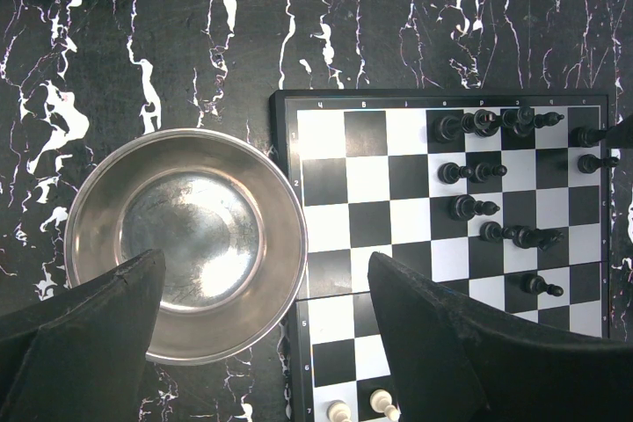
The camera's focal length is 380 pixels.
forward gap from the fingertips along the gripper's axis to the board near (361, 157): 11.8 cm
forward gap from the fingertips along the gripper's axis to the black pawn near (592, 163): 14.1 cm
forward gap from the fingertips along the gripper's axis to the steel bowl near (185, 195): 9.0 cm
the steel bowl side-to-side offset from the jaws: 5.5 cm left
the board side-to-side offset from the jaws: 6.5 cm right
the black pawn near (592, 163) sideways correction: 25.5 cm right
